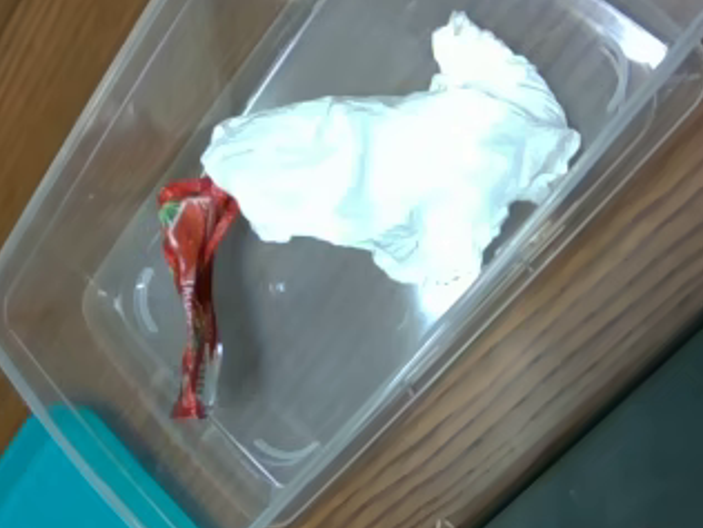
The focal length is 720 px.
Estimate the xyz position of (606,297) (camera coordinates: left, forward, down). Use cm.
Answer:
(-11.6, 34.8, 1.6)

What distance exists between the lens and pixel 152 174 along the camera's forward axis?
16.12 inches

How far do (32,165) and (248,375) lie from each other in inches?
8.32

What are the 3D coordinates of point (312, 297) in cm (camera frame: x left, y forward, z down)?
(2.2, 39.6, 1.8)

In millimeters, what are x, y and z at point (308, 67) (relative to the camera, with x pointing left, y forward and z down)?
(25, 398, -106)

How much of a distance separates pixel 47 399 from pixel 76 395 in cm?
10.4

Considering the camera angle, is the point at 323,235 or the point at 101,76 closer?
the point at 323,235

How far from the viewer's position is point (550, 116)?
0.316 metres

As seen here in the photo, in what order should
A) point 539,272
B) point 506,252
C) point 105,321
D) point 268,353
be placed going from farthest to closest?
point 105,321 > point 268,353 > point 539,272 > point 506,252

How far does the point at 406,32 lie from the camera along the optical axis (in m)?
0.380

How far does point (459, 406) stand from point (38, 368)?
0.212 m

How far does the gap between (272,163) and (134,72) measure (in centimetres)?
8.5

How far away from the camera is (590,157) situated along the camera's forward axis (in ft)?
0.994

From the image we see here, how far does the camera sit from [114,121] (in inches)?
12.92

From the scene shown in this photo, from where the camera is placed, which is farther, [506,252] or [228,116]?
[228,116]

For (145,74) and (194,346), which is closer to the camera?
(145,74)

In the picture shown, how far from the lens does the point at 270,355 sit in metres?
0.404

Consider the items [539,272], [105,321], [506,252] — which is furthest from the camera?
[105,321]

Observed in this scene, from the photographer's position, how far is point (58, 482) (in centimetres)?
45.5

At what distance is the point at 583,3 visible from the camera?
0.349 meters

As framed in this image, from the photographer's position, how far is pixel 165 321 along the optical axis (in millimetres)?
426

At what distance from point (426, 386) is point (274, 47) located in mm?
199

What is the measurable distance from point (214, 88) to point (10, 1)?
190 millimetres
